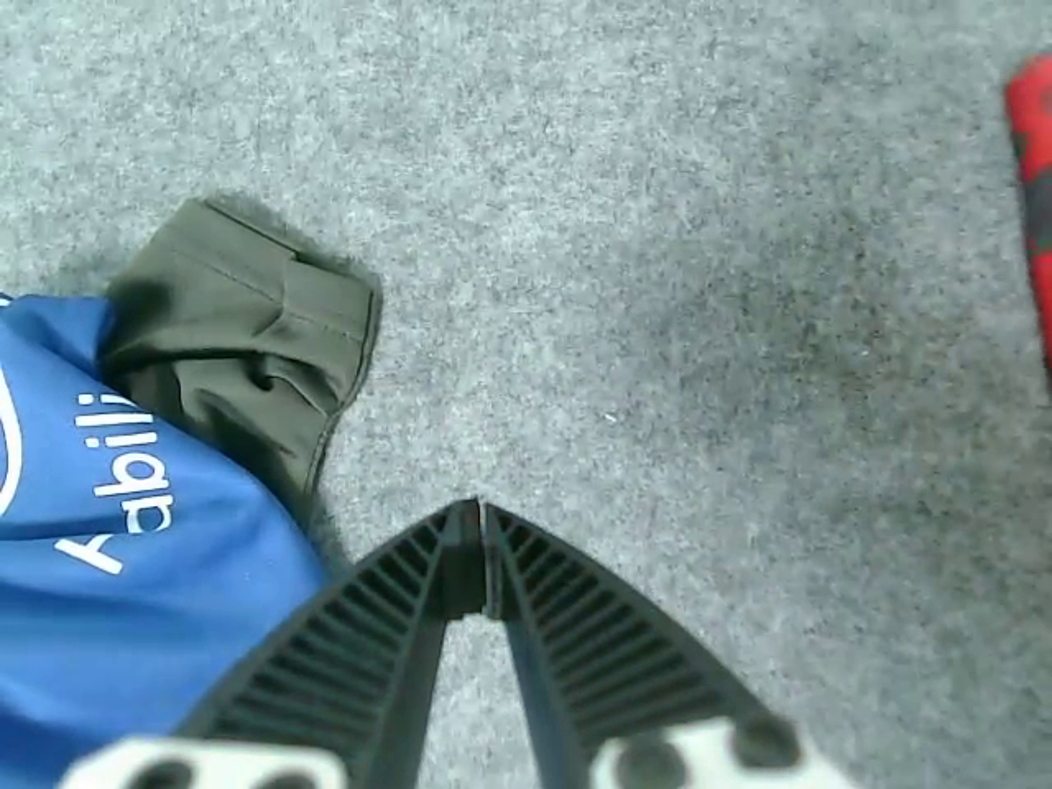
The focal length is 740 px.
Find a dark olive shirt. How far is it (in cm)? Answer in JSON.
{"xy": [247, 354], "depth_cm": 22.2}
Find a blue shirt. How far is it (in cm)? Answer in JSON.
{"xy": [114, 607], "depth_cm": 19.9}
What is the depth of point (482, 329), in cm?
22.9
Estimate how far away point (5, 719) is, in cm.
18.5
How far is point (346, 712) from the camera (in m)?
0.08
